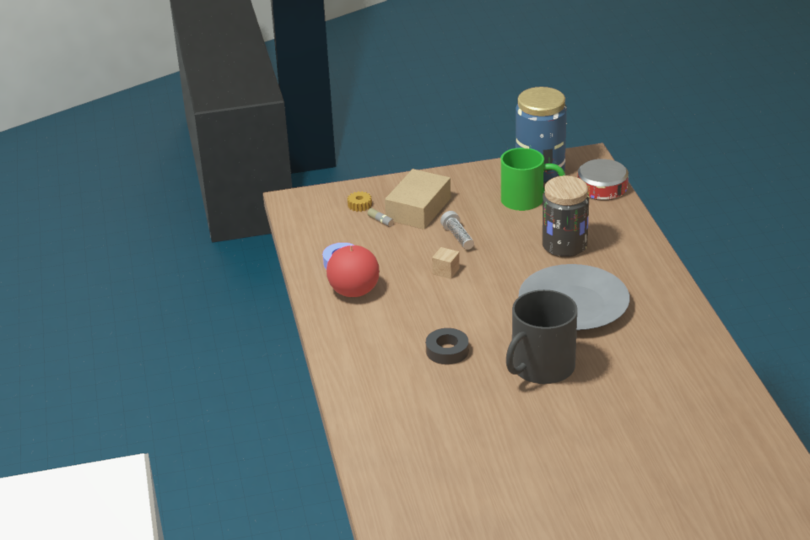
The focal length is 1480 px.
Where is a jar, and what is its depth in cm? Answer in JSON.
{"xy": [565, 216], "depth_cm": 230.3}
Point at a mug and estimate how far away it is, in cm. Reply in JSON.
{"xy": [542, 345], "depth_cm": 206.0}
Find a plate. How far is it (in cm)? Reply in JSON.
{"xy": [585, 288], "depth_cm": 227.6}
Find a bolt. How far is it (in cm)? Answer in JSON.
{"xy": [456, 229], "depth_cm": 239.0}
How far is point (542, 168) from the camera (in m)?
2.449
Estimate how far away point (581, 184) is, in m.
2.318
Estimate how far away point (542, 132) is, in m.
2.475
